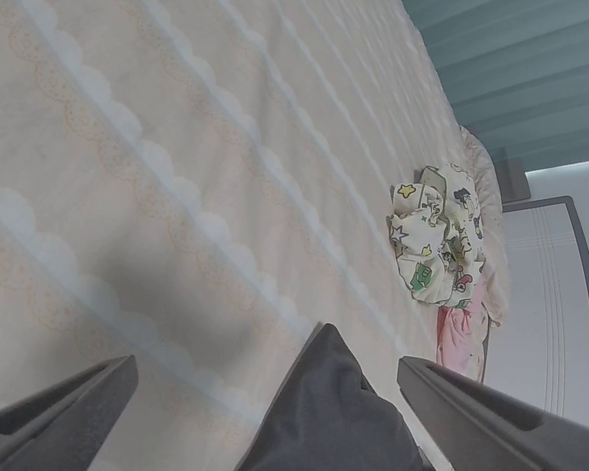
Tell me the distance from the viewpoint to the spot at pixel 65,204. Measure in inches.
roughly 4.3 in

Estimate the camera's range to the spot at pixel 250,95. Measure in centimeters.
roughly 21.0 cm

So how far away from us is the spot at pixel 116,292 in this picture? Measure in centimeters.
roughly 12.6 cm

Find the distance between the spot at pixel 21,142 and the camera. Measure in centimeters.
roughly 9.4 cm

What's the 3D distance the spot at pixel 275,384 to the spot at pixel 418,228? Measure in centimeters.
roughly 25.0 cm

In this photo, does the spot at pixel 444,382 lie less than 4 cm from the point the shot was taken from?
no

